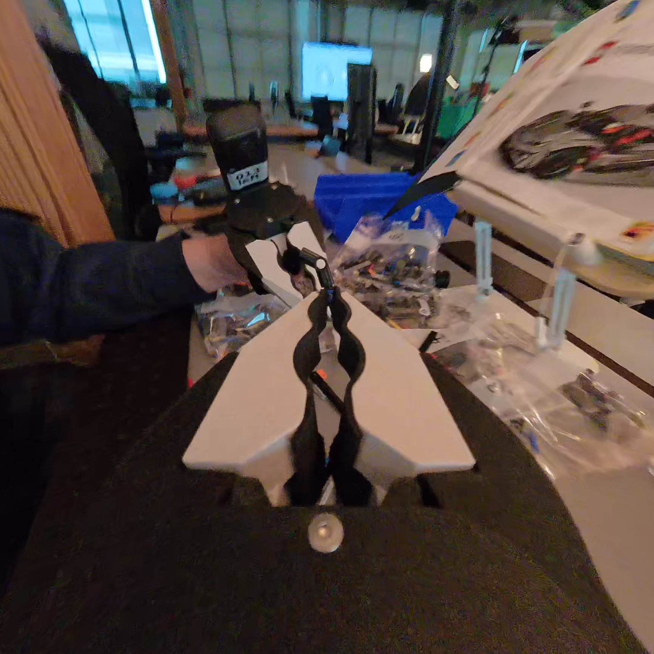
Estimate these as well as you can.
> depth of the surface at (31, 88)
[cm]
Roughly 51.5 cm.
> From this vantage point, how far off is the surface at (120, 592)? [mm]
The surface at (120, 592) sits about 44 mm away.
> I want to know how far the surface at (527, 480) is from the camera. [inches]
The surface at (527, 480) sits about 2.4 in away.
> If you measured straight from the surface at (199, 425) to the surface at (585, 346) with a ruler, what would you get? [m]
Just about 0.517 m.
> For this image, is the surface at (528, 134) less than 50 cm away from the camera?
Yes.
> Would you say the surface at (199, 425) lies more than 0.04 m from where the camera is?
Yes.
